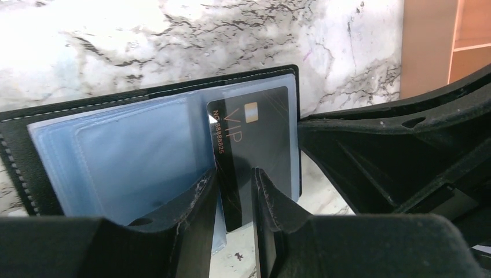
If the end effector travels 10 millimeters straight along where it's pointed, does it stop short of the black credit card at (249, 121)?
yes
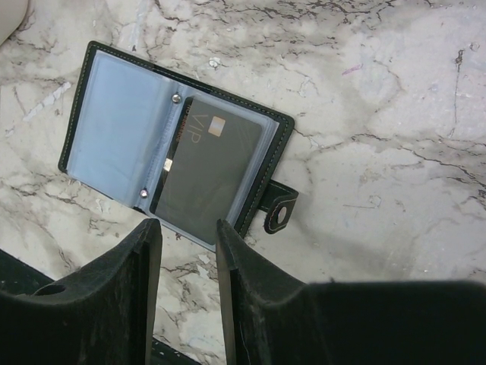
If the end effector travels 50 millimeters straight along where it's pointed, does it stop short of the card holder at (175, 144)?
yes
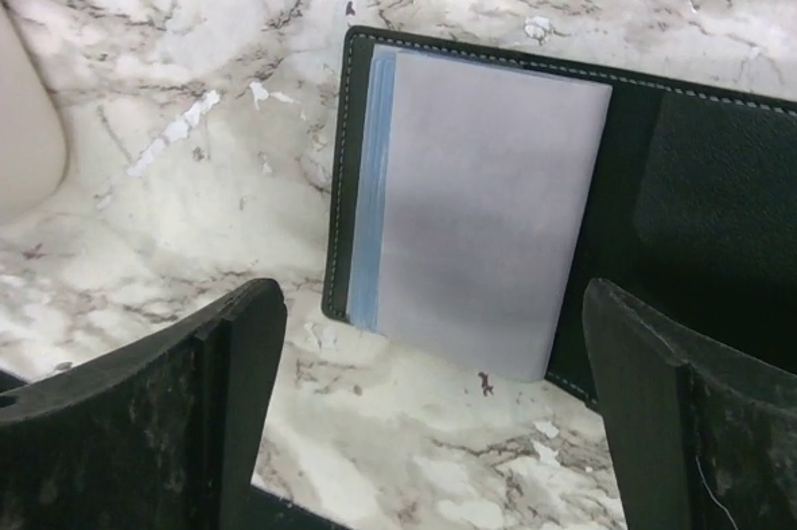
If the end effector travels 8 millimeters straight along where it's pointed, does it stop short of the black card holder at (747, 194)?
yes
